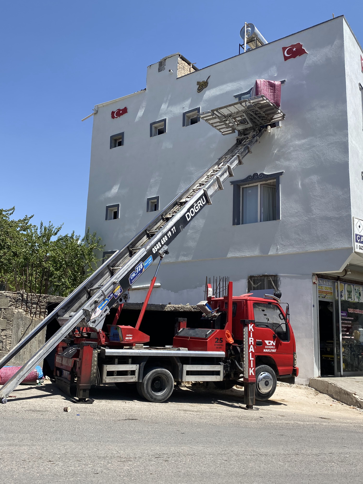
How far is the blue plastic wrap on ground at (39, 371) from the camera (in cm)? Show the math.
Endpoints: (38, 365), (41, 379)
Physical size ≈ 34.4 cm
Apparent size = √((41 - 38)² + (379 - 365)²) = 14 px
Focal length ≈ 440 px
Distance = focal length × physical size / apparent size = 440 × 34.4 / 14 = 1081.1 cm
